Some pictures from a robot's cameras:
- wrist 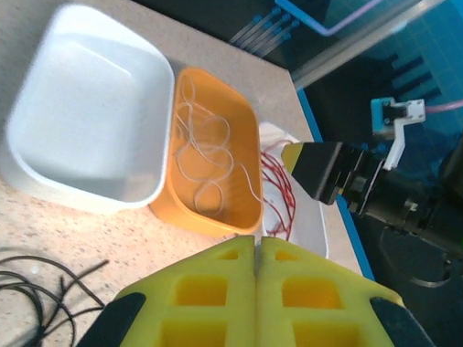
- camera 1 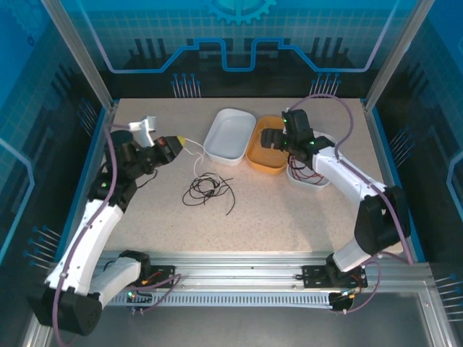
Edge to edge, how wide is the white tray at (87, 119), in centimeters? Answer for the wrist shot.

16.2

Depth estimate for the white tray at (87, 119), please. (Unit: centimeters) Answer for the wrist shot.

43.5

